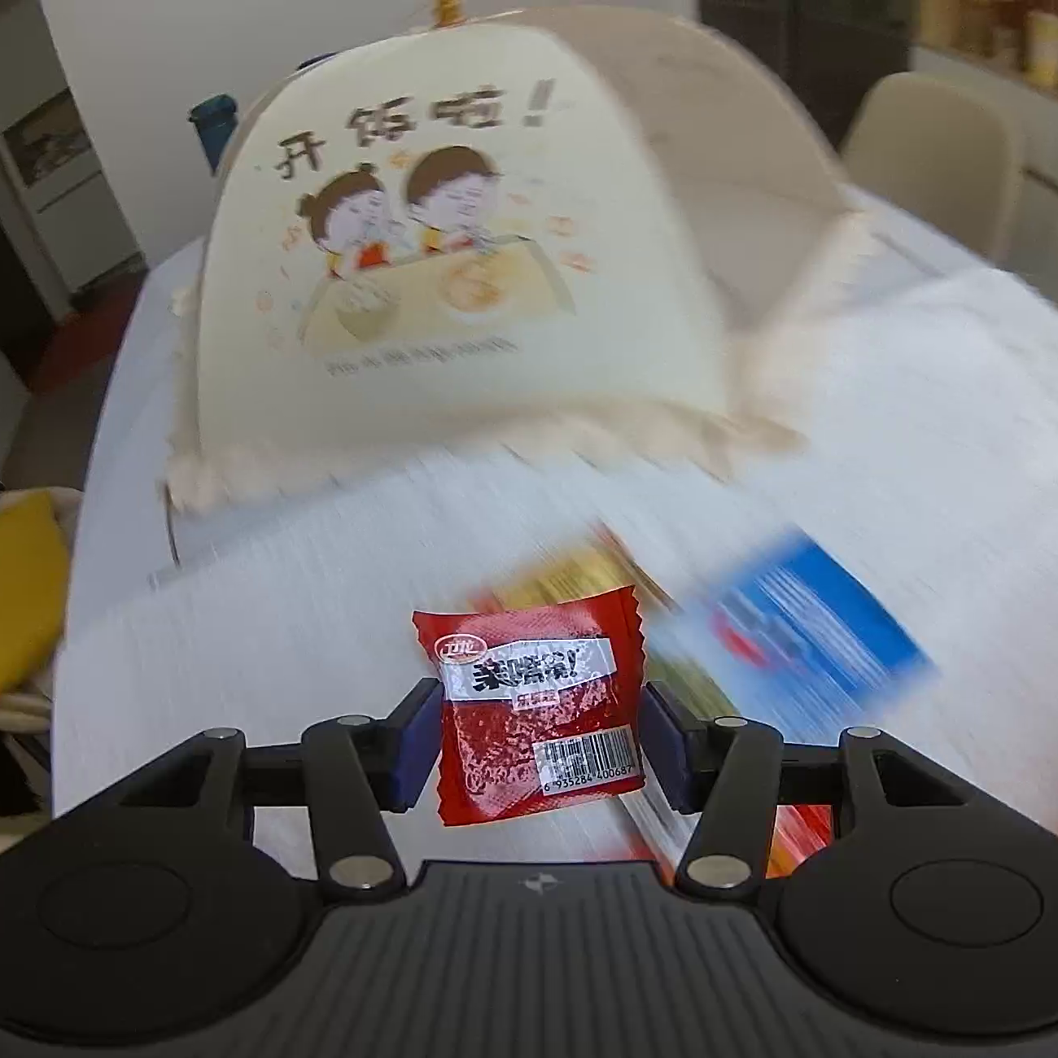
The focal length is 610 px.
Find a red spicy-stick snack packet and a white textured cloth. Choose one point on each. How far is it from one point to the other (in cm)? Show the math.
Red spicy-stick snack packet: pixel (542, 688), depth ≈ 12.7 cm
White textured cloth: pixel (985, 468), depth ≈ 28.9 cm
Gap in the image plane ≈ 27.5 cm
Depth gap = 28.9 − 12.7 = 16.2 cm
Distance = √(gap in the image plane² + depth gap²) = √(27.5² + 16.2²) = 31.9 cm
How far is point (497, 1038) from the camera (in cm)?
3.7
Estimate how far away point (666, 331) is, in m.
0.307
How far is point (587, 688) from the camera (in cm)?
12.7
